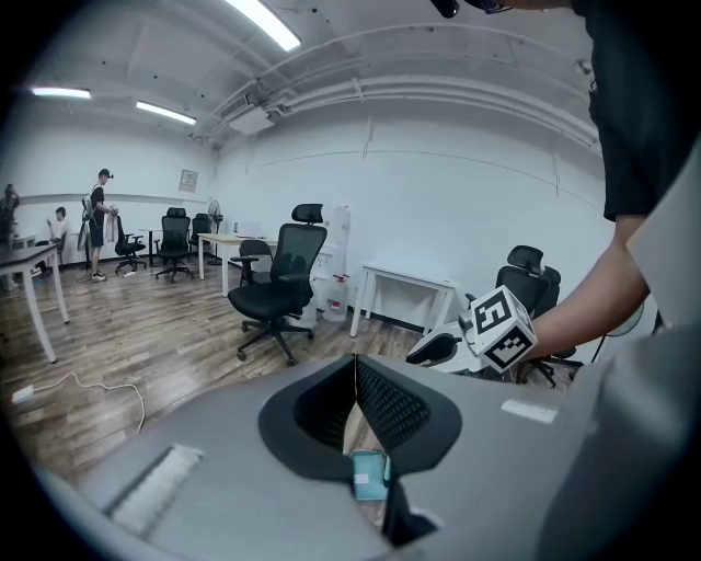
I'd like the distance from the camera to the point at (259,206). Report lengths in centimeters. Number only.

259.5

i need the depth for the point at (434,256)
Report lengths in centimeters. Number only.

172.7

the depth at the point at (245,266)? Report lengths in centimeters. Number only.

123.6

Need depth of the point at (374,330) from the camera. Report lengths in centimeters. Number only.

180.5

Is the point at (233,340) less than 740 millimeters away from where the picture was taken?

No.

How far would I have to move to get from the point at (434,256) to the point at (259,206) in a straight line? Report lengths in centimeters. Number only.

290.1

